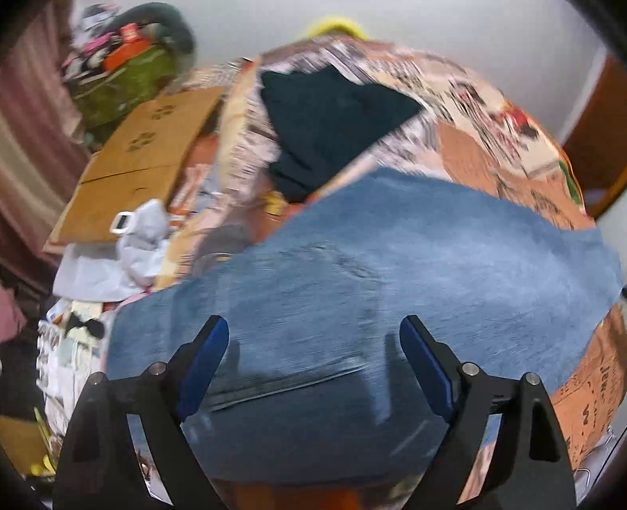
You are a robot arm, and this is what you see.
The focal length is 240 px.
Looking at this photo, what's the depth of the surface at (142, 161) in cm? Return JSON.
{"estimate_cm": 40.0}
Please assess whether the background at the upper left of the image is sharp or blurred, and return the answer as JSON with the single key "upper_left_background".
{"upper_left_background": "blurred"}
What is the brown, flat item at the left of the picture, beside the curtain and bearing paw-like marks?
A piece of cardboard
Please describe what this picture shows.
Two black gripper fingers with blue pads are positioned over a piece of blue denim spread on a patterned cover, with a dark cloth, cardboard and assorted clutter around it.
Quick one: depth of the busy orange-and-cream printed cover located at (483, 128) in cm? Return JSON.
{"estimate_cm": 39.9}
